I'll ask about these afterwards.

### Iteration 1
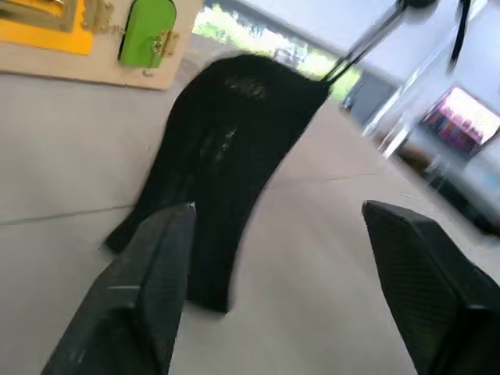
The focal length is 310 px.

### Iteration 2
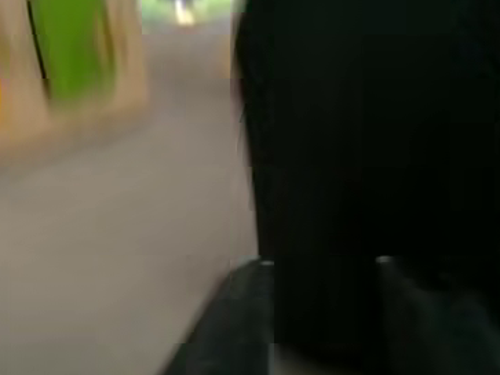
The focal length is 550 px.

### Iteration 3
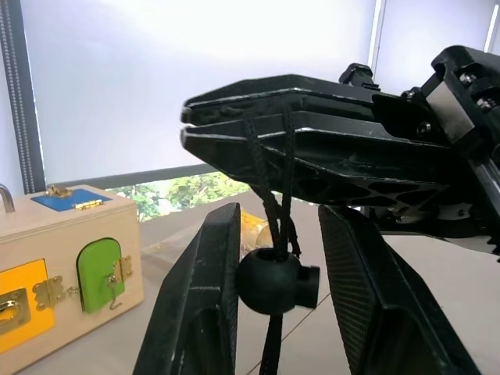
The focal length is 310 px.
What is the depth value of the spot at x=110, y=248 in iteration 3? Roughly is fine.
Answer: 32 cm.
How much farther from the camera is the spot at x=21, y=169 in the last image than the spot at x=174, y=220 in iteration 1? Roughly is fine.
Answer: 52 cm.
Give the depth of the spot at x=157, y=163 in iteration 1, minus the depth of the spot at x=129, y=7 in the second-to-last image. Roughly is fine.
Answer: -17 cm.
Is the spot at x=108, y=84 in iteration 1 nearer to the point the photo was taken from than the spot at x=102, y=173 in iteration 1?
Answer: No.
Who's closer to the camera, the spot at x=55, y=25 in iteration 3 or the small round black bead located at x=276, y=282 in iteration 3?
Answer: The small round black bead located at x=276, y=282 in iteration 3.
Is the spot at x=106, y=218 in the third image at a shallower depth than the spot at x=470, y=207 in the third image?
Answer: No.
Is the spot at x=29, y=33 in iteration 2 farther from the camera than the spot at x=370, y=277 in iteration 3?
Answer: Yes.
